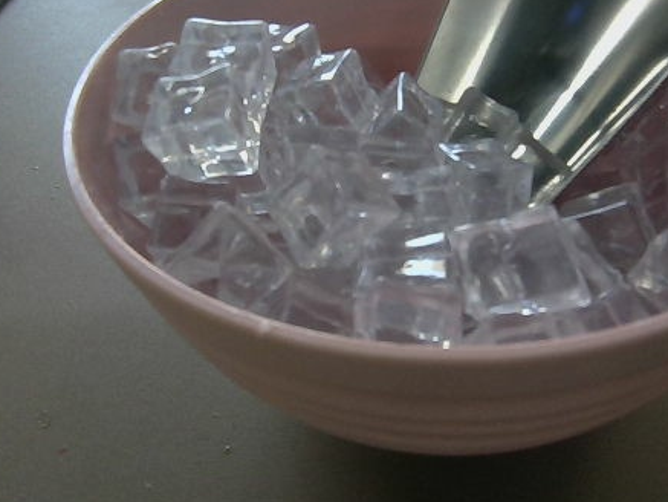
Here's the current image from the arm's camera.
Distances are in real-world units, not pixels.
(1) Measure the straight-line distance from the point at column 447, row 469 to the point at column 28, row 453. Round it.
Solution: 5 inches.
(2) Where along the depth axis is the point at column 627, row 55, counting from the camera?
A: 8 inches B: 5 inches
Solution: A
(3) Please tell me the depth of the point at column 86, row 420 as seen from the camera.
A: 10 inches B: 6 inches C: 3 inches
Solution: A
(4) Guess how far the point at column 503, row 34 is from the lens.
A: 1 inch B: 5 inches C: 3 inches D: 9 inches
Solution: D
